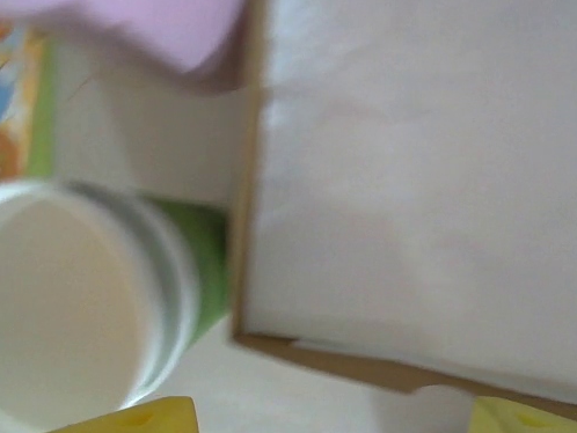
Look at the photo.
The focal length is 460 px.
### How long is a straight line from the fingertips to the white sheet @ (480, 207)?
Approx. 138 mm.

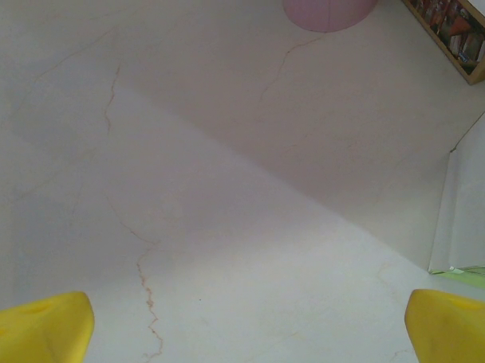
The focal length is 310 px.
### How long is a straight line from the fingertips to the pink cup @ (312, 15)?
Approx. 325 mm.

